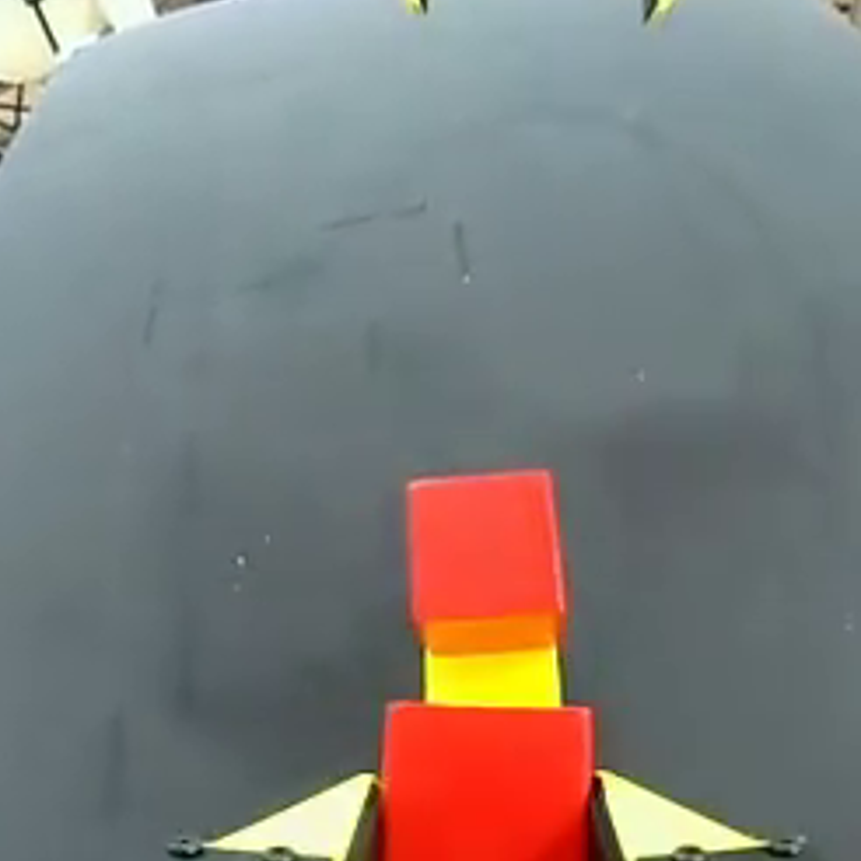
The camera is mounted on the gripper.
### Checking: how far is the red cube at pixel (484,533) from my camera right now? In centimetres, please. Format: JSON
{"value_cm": 15.1}

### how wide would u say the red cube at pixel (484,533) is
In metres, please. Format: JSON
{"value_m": 0.030}

